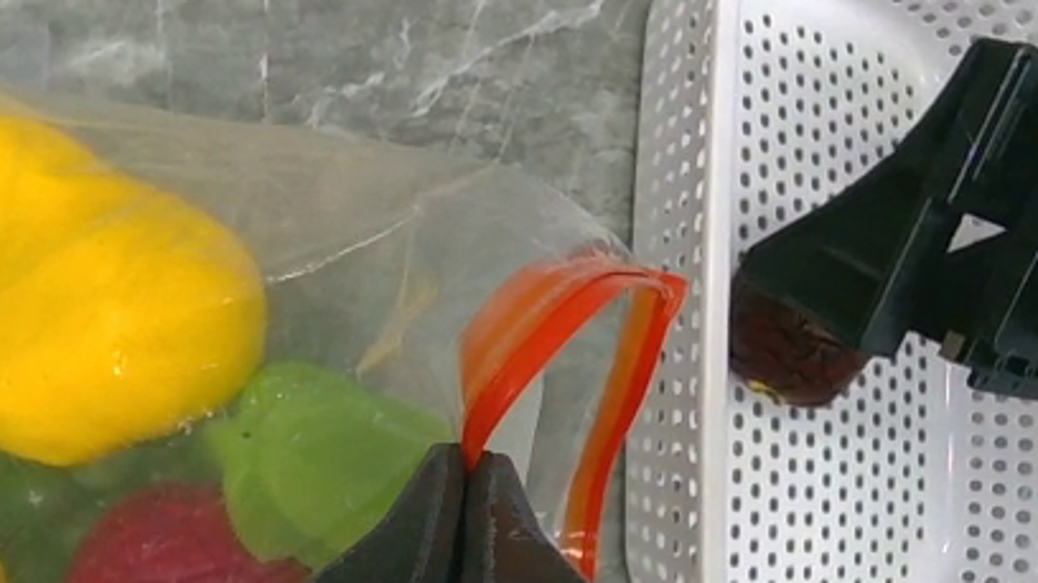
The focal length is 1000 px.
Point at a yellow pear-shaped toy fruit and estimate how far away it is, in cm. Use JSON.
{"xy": [103, 299], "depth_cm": 24.9}
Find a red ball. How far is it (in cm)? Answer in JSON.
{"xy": [159, 566], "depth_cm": 25.1}
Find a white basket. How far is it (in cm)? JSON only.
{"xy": [922, 520], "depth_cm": 48.5}
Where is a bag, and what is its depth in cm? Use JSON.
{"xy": [69, 362], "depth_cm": 24.6}
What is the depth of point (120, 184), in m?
0.273
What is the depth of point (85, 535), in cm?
26.4
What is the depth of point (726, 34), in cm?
33.8
